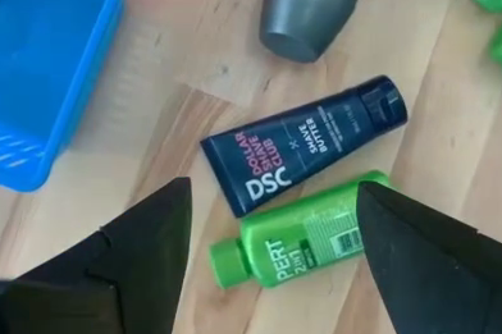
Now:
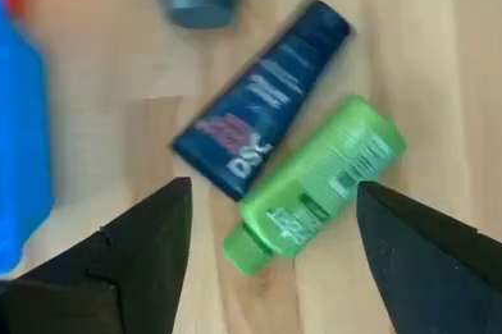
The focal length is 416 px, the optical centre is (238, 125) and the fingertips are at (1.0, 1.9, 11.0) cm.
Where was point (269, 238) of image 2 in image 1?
[256, 262]
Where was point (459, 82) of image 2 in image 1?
[463, 202]
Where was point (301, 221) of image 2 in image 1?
[291, 260]
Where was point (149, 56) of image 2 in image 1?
[218, 55]
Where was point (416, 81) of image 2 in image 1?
[431, 185]
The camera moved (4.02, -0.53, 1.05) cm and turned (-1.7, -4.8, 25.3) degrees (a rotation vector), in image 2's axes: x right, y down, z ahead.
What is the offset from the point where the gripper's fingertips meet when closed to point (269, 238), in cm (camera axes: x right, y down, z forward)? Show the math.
Same point in image 1: (256, 262)
Lens distortion: small
With the camera's turn undone = (256, 262) rotated by (1.7, 4.8, -25.3) degrees = (344, 222)
Shift in x = 344 - 269 = 75 px
Pixels from centre = 344 - 238 = 106 px
Depth = (focal length * move right - pixels from centre * move ahead) / shift = (416 * 4.02 - 106 * 1.05) / 75 = (1672.32 - 111.3) / 75 = 1561.02 / 75 = 20.8 cm
Right of the camera = (x - centre x) * depth / focal length = (269 - 238) * 20.8 / 416 = 1.6 cm
Down from the camera = (y - centre y) * depth / focal length = (238 - 125) * 20.8 / 416 = 5.7 cm
From the fingertips = (right, down, depth) - fingertips = (1.6, 5.7, 20.8) - (1.0, 1.9, 11.0) = (0.6, 3.8, 9.8) cm
Between the fingers? no
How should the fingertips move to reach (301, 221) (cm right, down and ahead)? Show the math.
Same point in image 1: (291, 260)
Lens distortion: small
With the camera's turn undone = (291, 260) rotated by (1.7, 4.8, -25.3) degrees = (376, 206)
Shift in x = 376 - 301 = 75 px
Pixels from centre = 376 - 238 = 138 px
Depth = (focal length * move right - pixels from centre * move ahead) / shift = (416 * 4.02 - 138 * 1.05) / 75 = (1672.32 - 144.9) / 75 = 1527.42 / 75 = 20.4 cm
Right of the camera = (x - centre x) * depth / focal length = (301 - 238) * 20.4 / 416 = 3.1 cm
Down from the camera = (y - centre y) * depth / focal length = (221 - 125) * 20.4 / 416 = 4.7 cm
From the fingertips = (right, down, depth) - fingertips = (3.1, 4.7, 20.4) - (1.0, 1.9, 11.0) = (2.1, 2.8, 9.4) cm
Between the fingers? no
